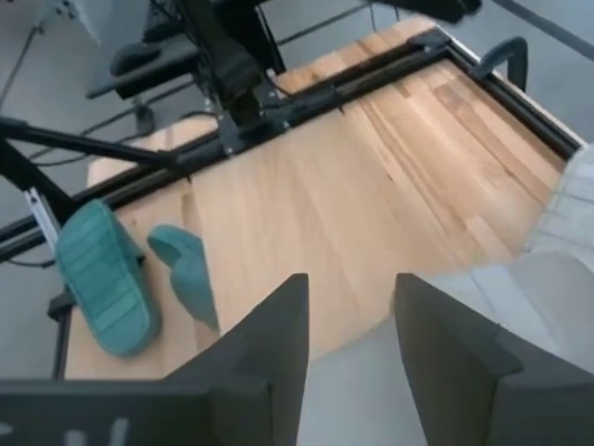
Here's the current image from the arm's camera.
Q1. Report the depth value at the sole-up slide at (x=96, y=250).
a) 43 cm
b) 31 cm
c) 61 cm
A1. c

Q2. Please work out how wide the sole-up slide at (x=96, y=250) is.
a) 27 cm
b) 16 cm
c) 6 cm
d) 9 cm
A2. d

